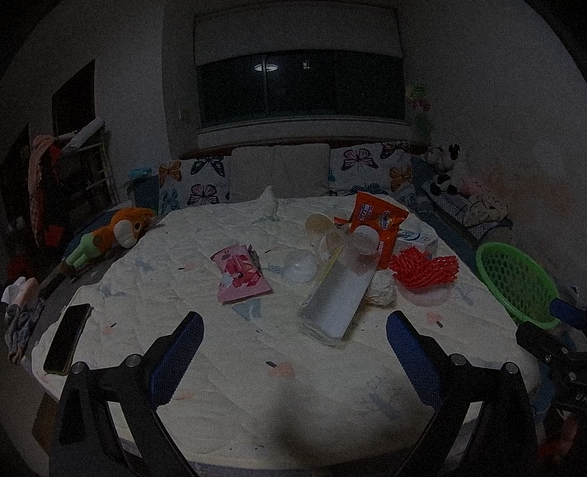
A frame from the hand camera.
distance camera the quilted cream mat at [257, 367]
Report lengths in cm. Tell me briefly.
The depth of the quilted cream mat at [257, 367] is 22.6 centimetres.

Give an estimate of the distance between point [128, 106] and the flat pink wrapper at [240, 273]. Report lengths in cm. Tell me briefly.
The estimated distance from the flat pink wrapper at [240, 273] to point [128, 106] is 186.8 centimetres.

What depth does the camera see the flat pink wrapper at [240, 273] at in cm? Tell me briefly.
The estimated depth of the flat pink wrapper at [240, 273] from the camera is 33.3 centimetres.

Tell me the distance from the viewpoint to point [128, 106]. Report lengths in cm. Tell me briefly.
Point [128, 106] sits 114.8 centimetres from the camera.

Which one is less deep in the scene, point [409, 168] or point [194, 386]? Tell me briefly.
For point [409, 168] versus point [194, 386], closer to the camera is point [194, 386].

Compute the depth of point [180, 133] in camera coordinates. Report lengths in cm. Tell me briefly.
The z-distance from the camera to point [180, 133] is 151.3 centimetres.

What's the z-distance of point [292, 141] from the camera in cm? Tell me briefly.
Point [292, 141] sits 163.5 centimetres from the camera.

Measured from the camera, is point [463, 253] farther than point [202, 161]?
no

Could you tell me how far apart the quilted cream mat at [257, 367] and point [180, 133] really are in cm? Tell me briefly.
The estimated distance from point [180, 133] to the quilted cream mat at [257, 367] is 189.7 centimetres.

